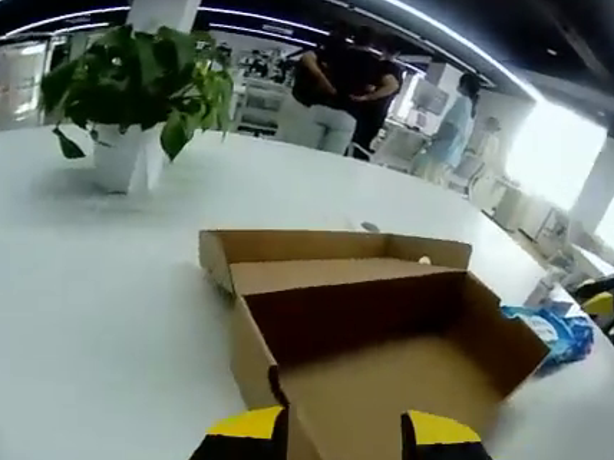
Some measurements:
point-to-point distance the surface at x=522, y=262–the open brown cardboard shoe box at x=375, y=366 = 0.72 m
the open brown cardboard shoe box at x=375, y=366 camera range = 0.28 m
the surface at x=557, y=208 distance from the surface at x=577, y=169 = 0.74 m
